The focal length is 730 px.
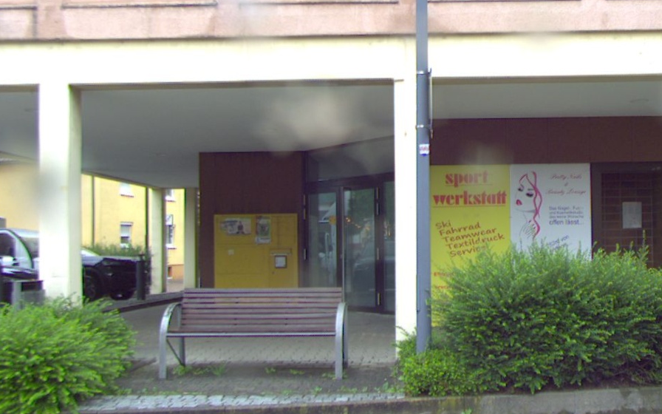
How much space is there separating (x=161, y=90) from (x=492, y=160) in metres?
4.68

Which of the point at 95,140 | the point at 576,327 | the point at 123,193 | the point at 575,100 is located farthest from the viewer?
the point at 123,193

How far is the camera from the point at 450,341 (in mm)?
6851

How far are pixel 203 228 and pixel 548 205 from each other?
6825 millimetres

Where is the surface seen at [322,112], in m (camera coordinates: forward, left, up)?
(10.69, 0.10, 1.31)

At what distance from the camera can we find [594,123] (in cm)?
1038

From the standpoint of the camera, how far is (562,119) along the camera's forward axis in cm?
1045

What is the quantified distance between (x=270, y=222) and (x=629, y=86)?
24.5 ft

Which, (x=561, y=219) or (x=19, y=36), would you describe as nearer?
(x=19, y=36)

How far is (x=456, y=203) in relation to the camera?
35.1 ft

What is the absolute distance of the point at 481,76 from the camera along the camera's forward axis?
27.0 ft

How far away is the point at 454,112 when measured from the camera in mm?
10605

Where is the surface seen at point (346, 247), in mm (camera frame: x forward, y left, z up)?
(13199, -290, -695)

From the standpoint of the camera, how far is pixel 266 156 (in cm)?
1431

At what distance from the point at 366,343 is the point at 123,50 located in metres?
4.28

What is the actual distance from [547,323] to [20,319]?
4.52 metres

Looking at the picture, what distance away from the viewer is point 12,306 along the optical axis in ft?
21.8

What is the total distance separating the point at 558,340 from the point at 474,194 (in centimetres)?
465

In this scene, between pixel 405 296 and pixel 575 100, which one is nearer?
pixel 405 296

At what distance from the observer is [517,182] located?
1059cm

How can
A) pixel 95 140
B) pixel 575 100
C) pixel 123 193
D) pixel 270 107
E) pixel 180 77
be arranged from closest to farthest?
pixel 180 77
pixel 575 100
pixel 270 107
pixel 95 140
pixel 123 193

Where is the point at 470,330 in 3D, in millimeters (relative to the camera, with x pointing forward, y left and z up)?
(6195, -1206, -1025)

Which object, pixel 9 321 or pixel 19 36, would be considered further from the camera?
pixel 19 36
